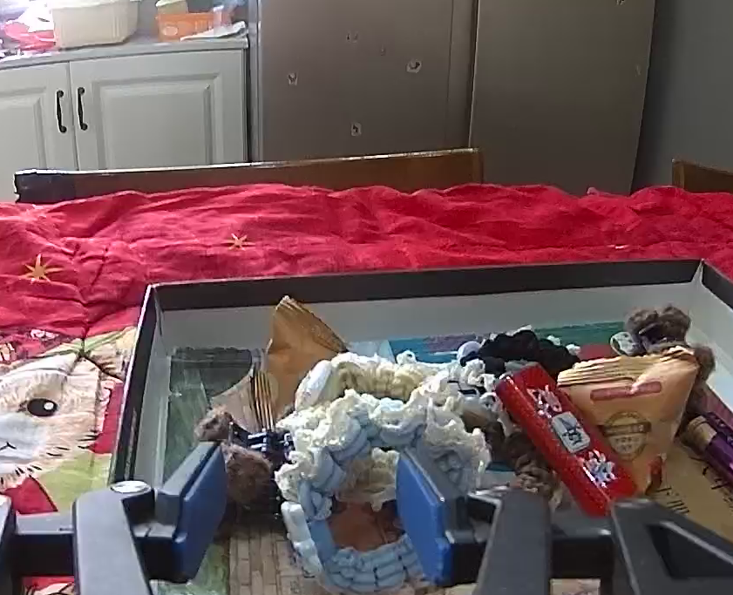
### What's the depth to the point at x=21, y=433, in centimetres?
24.9

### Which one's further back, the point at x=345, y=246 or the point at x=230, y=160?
point at x=230, y=160

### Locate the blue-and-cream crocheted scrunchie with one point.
x=369, y=473

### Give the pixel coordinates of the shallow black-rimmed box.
x=413, y=276

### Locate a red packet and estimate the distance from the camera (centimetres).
x=566, y=438, 22.1 cm

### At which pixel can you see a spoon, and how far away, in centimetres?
Spoon not found

